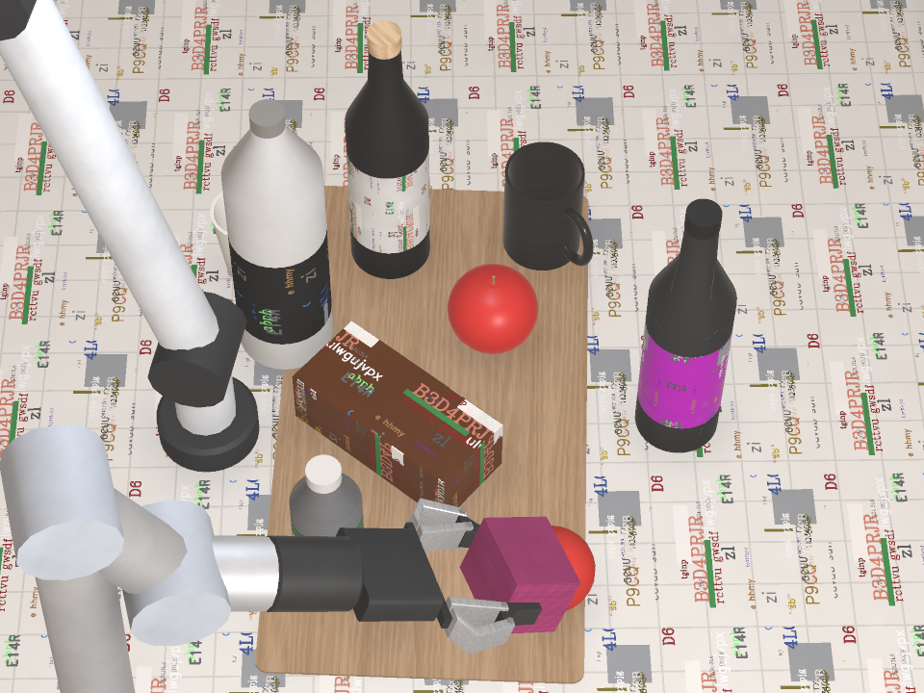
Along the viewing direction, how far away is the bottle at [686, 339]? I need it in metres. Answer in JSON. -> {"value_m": 2.09}
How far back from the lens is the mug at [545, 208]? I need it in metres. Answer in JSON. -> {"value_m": 2.27}
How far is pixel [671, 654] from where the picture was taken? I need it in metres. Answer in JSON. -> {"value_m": 2.11}
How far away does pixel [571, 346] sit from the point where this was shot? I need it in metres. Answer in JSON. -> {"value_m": 2.30}
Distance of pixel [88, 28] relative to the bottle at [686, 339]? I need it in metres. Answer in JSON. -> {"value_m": 0.80}
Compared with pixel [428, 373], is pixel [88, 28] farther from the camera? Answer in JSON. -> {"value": true}
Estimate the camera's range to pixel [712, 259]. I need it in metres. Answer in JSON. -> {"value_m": 2.04}
